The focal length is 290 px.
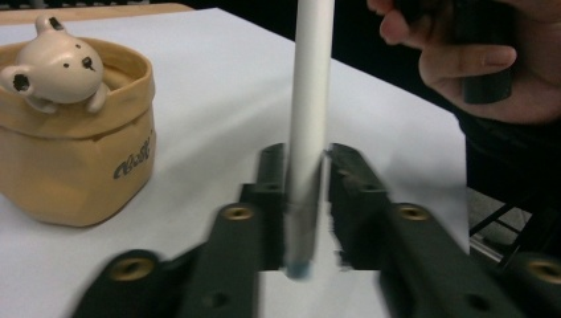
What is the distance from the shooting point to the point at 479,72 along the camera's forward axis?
0.167m

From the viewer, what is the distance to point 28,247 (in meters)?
0.146

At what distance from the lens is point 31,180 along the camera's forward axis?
0.448 ft

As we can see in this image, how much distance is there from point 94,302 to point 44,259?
0.133m

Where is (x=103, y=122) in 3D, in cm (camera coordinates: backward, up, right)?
(-13.3, 1.7, -8.2)

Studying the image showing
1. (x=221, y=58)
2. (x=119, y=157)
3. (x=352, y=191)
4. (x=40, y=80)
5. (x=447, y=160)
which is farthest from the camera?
(x=221, y=58)

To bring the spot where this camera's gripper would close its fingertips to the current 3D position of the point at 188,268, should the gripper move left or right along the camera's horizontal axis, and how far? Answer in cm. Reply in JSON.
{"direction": "left", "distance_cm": 3.0}

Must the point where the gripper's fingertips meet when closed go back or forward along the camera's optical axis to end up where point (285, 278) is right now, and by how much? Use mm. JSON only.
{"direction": "forward", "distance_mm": 56}

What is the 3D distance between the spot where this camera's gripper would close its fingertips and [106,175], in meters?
0.106

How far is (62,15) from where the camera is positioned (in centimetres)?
41.2

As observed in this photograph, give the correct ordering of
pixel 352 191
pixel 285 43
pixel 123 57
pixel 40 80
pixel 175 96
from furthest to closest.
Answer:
pixel 285 43 > pixel 175 96 > pixel 123 57 > pixel 40 80 > pixel 352 191

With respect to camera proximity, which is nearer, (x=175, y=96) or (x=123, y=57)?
(x=123, y=57)

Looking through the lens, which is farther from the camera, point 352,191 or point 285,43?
point 285,43

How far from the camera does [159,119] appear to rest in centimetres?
25.5

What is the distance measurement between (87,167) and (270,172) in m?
0.104

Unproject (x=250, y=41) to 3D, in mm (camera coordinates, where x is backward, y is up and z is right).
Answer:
(-472, 193, -49)

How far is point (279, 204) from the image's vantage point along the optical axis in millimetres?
77

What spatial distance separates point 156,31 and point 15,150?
1.109ft

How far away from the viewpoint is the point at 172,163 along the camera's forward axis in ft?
0.713

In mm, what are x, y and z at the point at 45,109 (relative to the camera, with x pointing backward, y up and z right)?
(-113, 20, -93)

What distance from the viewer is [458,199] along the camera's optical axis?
0.283m

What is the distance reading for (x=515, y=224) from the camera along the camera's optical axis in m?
1.109

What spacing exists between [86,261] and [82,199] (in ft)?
0.108

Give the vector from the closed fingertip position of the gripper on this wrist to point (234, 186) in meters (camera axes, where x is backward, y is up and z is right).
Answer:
(-0.103, -0.013, -0.044)

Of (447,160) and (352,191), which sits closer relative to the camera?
(352,191)

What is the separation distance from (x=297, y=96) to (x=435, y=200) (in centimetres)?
23.4

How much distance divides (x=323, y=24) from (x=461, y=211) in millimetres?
254
